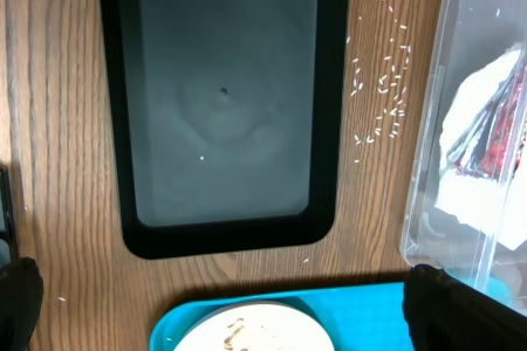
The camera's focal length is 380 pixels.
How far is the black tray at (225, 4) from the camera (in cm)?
33.9
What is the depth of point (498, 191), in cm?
29.0
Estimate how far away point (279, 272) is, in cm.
39.4
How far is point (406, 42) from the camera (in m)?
0.35
